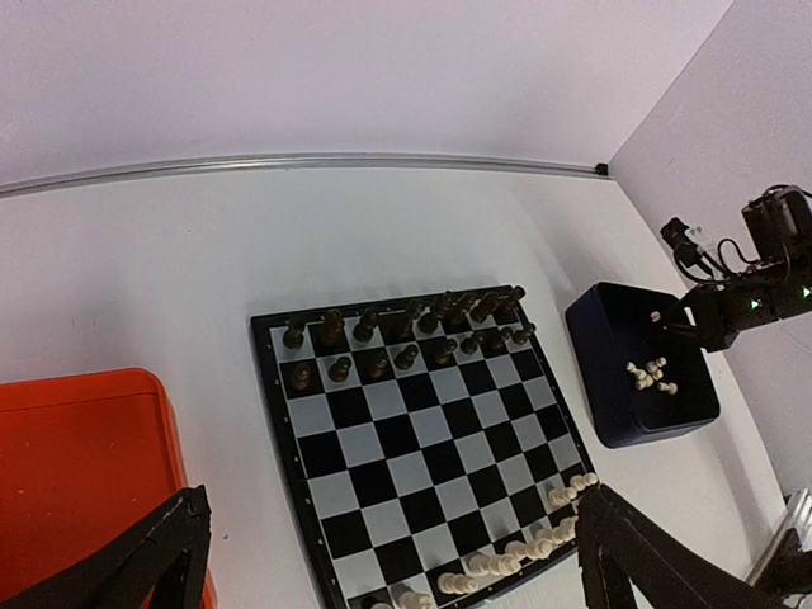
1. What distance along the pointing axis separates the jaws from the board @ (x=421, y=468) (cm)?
Still 17.5 centimetres.
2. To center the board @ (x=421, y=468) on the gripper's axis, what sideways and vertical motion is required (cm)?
It's 2.2 centimetres to the right and 17.5 centimetres down.
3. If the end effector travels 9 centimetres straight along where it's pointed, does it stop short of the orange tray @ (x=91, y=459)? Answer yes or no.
Yes.
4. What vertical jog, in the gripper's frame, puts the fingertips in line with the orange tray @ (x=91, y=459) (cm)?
Move the gripper 13.3 centimetres down.
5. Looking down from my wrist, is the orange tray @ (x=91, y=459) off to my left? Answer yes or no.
Yes.
